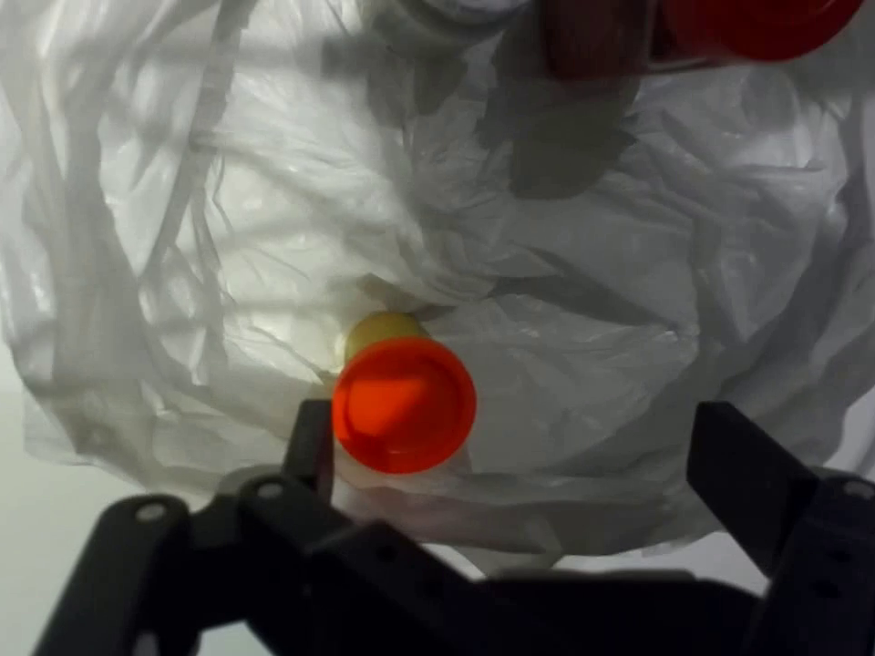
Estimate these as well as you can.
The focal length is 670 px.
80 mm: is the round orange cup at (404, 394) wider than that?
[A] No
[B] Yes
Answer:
A
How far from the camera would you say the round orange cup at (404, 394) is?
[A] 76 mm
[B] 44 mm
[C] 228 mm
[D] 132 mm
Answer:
C
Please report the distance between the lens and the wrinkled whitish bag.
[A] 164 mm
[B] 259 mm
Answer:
B
